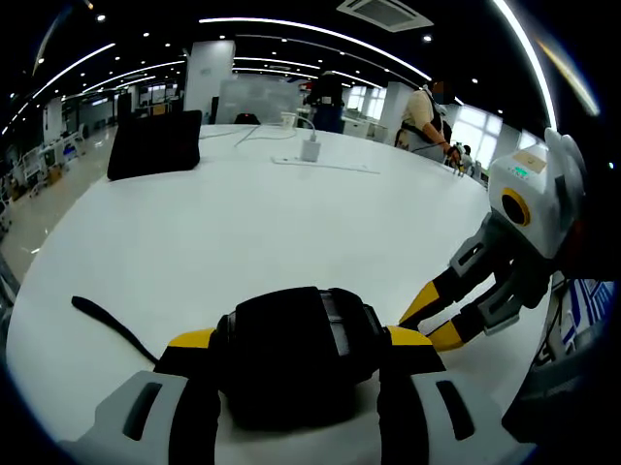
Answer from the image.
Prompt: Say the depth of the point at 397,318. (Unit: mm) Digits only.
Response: 178

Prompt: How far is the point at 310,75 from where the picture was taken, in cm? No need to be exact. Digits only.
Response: 476

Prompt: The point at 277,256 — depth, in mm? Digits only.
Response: 217

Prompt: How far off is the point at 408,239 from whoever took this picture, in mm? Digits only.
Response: 293

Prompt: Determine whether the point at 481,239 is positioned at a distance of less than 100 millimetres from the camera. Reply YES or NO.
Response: NO

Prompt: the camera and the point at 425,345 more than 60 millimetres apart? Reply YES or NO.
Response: YES

